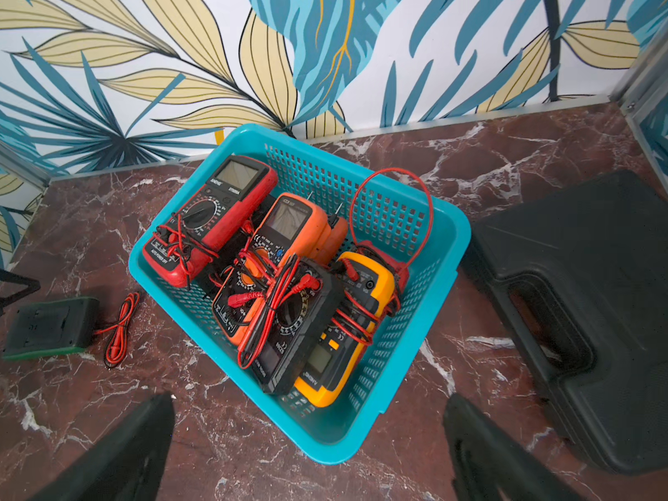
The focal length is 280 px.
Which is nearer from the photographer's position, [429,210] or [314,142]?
[429,210]

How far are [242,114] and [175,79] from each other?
0.391 ft

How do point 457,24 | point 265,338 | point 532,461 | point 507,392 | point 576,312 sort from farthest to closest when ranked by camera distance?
point 457,24 > point 507,392 > point 576,312 > point 265,338 > point 532,461

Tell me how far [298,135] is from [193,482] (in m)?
0.536

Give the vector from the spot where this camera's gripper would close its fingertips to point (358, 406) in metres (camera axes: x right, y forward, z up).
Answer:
(0.031, 0.169, -0.084)

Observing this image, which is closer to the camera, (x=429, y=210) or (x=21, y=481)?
(x=429, y=210)

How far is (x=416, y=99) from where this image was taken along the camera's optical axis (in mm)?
494

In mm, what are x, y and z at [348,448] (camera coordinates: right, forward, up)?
(11, 239, -154)

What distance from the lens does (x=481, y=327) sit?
1.187ft

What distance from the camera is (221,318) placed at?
321 millimetres

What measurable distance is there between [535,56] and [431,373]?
44.5cm

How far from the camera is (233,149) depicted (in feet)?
1.364

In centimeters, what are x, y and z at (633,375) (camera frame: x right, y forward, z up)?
(25.2, 27.1, -9.9)

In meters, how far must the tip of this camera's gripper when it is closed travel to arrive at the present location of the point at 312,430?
0.192

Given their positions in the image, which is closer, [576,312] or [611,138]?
[576,312]

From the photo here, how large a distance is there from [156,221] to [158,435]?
1.178 ft

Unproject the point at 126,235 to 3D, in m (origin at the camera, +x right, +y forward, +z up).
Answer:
(-0.404, 0.504, 0.027)

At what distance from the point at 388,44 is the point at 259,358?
0.435 m

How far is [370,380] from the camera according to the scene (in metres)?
0.284

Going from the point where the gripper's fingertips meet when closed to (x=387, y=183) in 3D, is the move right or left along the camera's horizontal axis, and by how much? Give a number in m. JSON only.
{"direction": "right", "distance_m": 0.070}

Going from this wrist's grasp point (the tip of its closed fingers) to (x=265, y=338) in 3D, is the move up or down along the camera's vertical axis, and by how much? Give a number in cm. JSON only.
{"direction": "down", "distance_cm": 3.0}

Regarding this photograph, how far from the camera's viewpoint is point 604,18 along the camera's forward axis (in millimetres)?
403

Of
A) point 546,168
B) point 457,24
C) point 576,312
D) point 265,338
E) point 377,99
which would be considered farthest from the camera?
point 377,99

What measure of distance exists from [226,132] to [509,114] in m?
0.499

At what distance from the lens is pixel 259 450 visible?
1.107 ft

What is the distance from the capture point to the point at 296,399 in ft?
0.960

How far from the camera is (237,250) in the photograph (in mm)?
381
